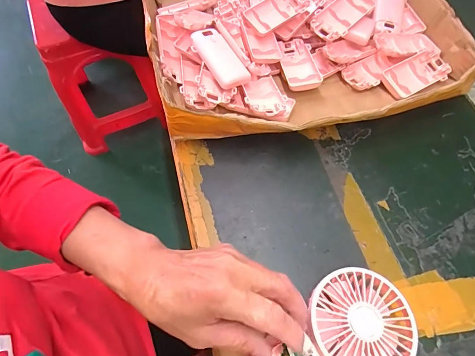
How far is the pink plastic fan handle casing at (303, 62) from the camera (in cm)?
45.6
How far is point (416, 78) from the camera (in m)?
0.43
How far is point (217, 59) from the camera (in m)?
0.41
